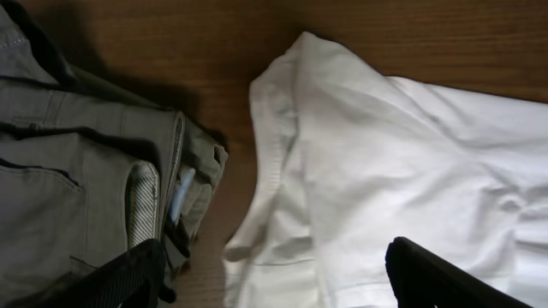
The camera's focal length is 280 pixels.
[request] How far apart sideways are the gripper tips and the white garment located at (x=400, y=157), and in what direction, in centimeters?
[reply] Right by 11.7 centimetres.
[request] would 21 centimetres of forward travel leave the gripper short of the white garment located at (x=400, y=157)
[reply] Nope.
